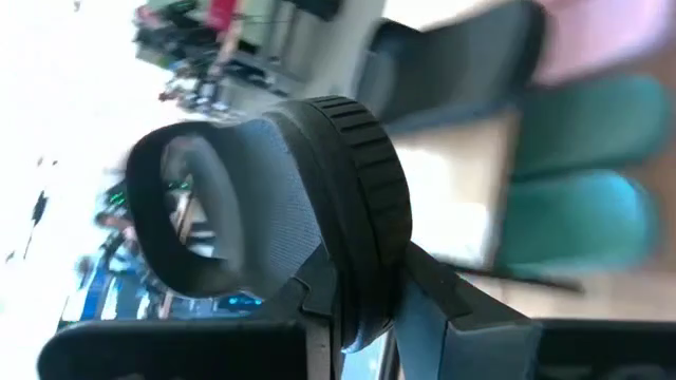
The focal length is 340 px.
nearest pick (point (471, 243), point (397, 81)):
Point (471, 243).
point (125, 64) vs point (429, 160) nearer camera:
Point (429, 160).
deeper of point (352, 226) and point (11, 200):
Point (11, 200).
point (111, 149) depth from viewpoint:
3.615 metres.
